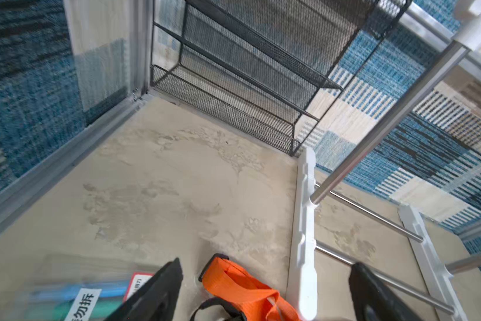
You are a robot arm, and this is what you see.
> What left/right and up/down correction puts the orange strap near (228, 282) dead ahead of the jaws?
left by 5cm, down by 15cm
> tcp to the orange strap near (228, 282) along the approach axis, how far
10cm
